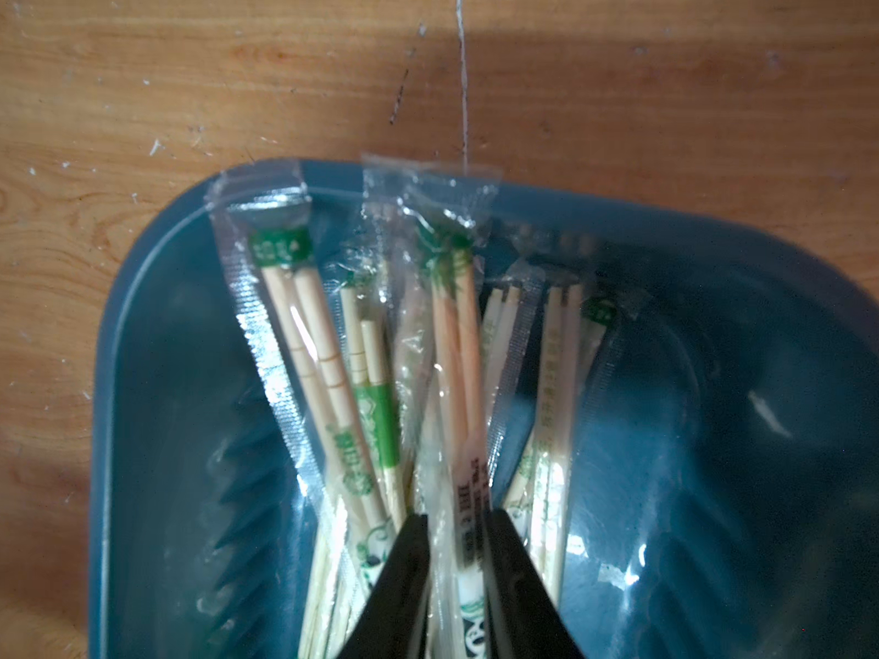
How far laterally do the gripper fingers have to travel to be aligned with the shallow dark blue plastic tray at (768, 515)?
Right by 0.07 m.
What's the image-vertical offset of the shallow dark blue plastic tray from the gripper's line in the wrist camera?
Up by 0.01 m.
